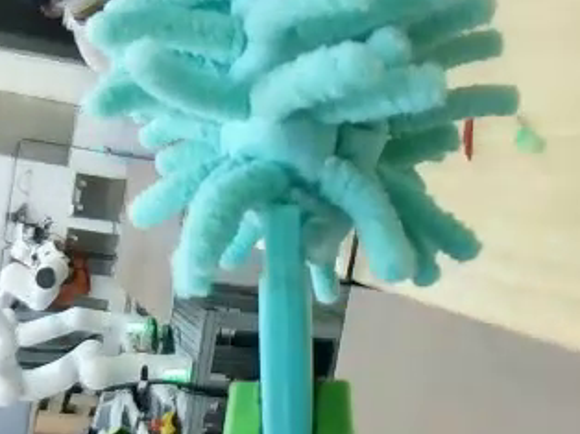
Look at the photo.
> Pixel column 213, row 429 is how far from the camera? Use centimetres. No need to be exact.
251
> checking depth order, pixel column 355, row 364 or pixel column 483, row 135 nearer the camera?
pixel column 483, row 135
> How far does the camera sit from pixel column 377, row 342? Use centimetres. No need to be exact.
103
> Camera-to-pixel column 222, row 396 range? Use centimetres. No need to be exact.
238
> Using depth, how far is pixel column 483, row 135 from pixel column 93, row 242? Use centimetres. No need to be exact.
605
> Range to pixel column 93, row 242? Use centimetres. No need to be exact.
607
